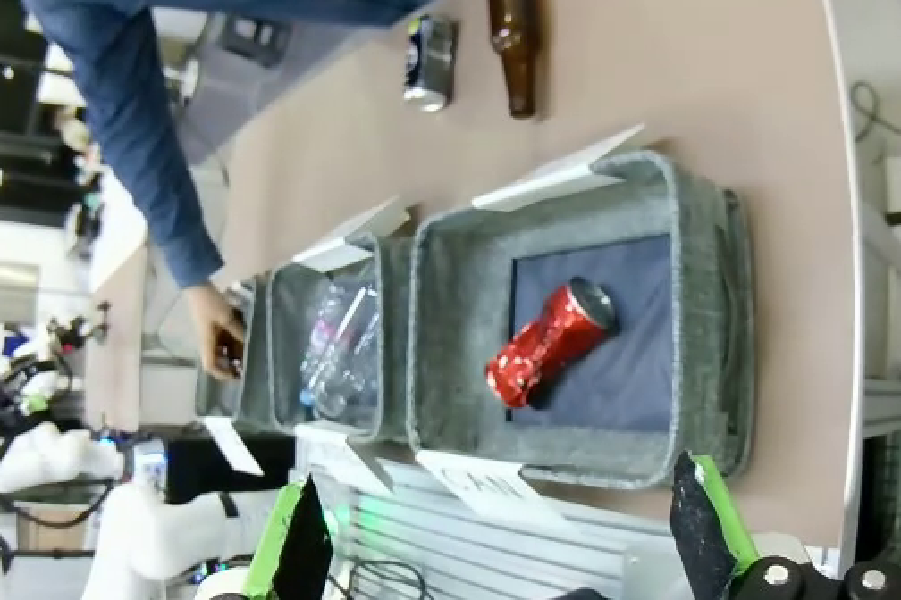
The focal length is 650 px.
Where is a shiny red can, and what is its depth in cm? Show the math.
Location: (547, 341)
Endpoints: (492, 389), (607, 292)
Apparent span = sqrt((607 - 492)^2 + (389 - 292)^2) = 150 px
Actual span ≈ 13.2 cm
Depth = focal length * actual span / apparent span = 650 * 13.2 / 150 = 57.2 cm
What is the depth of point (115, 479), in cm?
192.8
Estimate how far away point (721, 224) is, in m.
0.432
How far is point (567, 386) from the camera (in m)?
0.574
